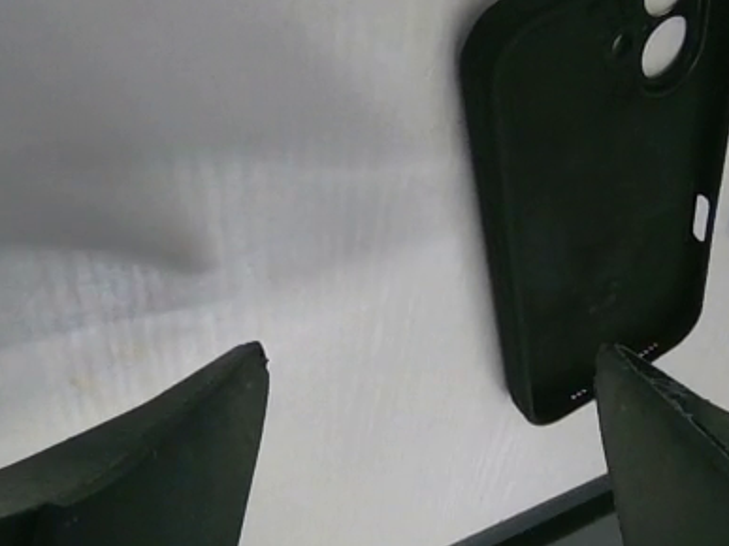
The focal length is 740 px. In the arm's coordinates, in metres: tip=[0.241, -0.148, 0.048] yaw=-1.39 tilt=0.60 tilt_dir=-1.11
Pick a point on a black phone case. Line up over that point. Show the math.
Black phone case: at (598, 155)
Going straight down, the gripper lands at: (349, 267)
Offset right in the picture: about 0.068 m
Offset up in the picture: about 0.010 m
Picture right, in the arm's axes = (cos(yaw), sin(yaw)) = (cos(-1.39), sin(-1.39)) = (0.180, -0.984)
Picture up, in the arm's axes = (-sin(yaw), cos(yaw)) = (0.984, 0.180)
Move = offset right * picture right + offset up * picture up = 0.068 * (0.180, -0.984) + 0.010 * (0.984, 0.180) = (0.022, -0.065) m
Target = tip + move = (0.241, -0.148) + (0.022, -0.065) = (0.263, -0.213) m
Distance to move = sqrt(0.022^2 + (-0.065)^2) = 0.069 m
Lined up already (within 0.02 m)? 0.069 >= 0.02, so no
